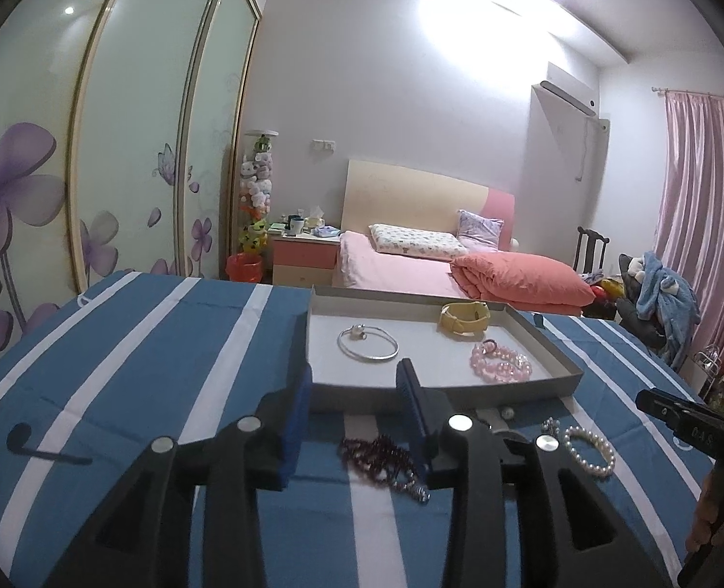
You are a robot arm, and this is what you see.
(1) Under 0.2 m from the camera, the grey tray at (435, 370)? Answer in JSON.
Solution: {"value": false}
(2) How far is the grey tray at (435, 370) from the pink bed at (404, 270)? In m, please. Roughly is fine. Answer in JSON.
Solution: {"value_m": 1.3}
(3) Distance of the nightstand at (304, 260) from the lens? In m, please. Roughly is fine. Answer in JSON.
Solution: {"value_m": 2.0}
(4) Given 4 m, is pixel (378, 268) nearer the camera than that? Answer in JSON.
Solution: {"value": true}
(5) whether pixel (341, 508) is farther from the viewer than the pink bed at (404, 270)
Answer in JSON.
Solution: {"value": false}
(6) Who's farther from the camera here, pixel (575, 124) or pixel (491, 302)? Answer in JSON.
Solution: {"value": "pixel (575, 124)"}
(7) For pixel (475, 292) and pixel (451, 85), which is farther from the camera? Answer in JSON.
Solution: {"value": "pixel (451, 85)"}
